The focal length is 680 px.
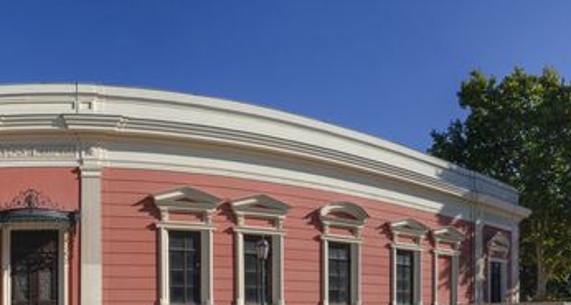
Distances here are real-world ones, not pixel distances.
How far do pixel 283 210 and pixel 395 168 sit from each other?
5884 millimetres

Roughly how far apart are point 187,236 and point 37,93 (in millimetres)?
5831

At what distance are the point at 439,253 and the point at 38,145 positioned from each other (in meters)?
17.0

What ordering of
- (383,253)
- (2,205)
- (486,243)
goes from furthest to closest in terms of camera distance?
(486,243) > (383,253) > (2,205)

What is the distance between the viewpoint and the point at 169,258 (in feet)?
61.9

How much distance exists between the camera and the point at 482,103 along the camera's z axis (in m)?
38.4

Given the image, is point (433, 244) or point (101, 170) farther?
point (433, 244)

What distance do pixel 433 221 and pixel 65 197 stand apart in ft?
51.7

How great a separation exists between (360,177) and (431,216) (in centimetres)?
511

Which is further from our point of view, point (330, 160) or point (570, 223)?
point (570, 223)

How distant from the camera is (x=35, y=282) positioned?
57.7 feet

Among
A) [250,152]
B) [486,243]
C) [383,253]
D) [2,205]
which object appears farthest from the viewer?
[486,243]

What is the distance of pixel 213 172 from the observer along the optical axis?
19934 millimetres

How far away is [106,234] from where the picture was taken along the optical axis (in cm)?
1800

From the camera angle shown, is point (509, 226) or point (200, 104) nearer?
point (200, 104)

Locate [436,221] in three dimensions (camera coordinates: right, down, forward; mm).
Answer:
(5969, 2797, 28356)

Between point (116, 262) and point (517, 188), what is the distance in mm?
23284

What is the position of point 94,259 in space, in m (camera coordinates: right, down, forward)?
(-5.06, 2.85, 17.61)

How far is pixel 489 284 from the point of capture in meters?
31.6

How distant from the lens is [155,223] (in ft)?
61.2

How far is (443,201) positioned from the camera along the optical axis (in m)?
28.8

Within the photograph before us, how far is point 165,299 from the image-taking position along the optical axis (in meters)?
18.5

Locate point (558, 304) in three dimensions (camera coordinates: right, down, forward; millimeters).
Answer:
(9584, 5411, 25552)
